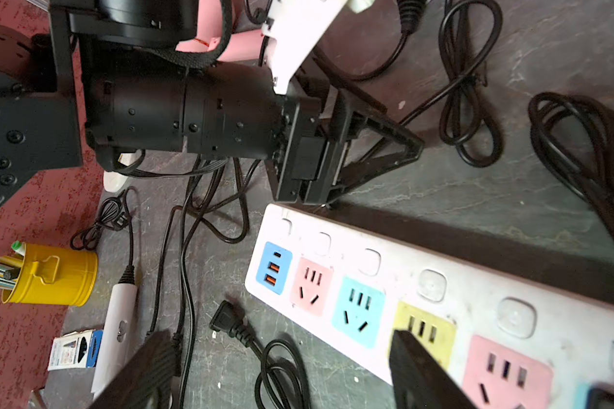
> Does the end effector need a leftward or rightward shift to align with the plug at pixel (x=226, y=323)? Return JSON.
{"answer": "left"}
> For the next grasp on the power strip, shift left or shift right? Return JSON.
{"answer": "right"}
